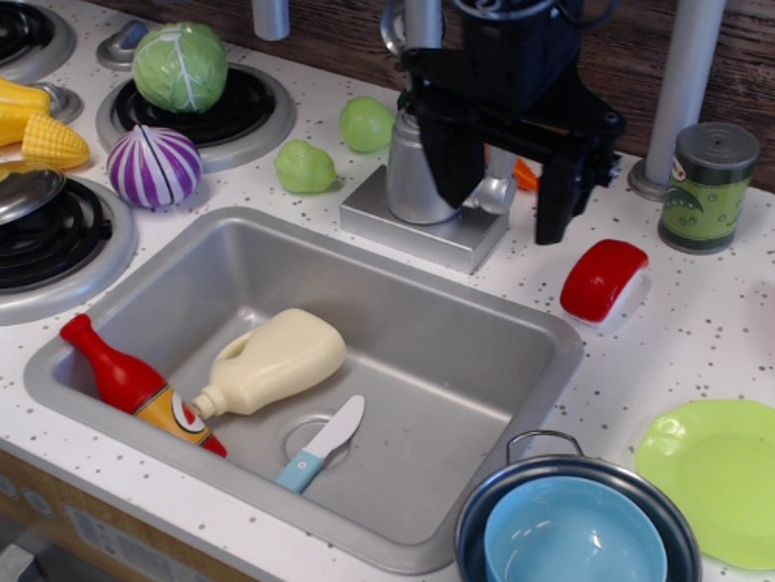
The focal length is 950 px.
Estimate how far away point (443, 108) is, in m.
0.403
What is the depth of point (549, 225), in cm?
40.6
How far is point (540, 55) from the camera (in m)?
0.361
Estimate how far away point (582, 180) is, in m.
0.388
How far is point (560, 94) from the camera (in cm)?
37.7
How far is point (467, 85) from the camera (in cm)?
38.1
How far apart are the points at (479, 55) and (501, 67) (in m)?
0.010
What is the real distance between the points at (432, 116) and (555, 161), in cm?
5.9
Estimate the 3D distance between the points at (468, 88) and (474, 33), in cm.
2.6
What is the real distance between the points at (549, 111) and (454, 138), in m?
0.055
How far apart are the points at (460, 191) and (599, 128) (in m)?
0.092
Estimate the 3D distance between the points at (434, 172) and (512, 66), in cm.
7.8
